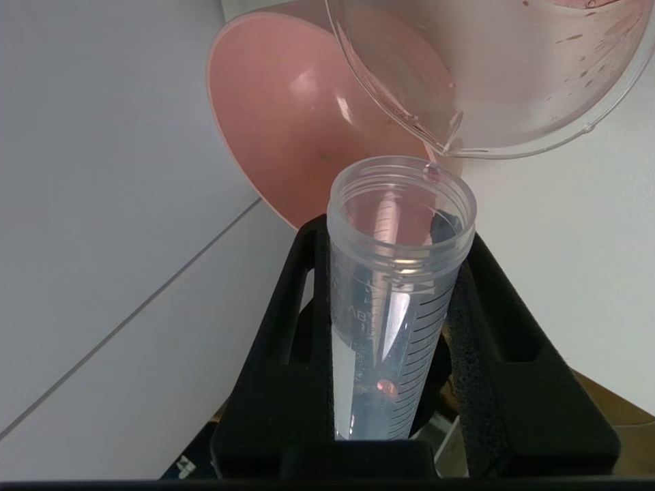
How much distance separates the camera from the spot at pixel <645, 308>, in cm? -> 25.7 centimeters.
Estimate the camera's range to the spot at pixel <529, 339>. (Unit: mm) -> 81 millimeters.
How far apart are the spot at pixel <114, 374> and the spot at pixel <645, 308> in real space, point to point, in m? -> 0.427 meters.
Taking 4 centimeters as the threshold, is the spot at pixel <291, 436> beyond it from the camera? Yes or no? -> Yes.
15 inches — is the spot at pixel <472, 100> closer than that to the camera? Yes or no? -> Yes.
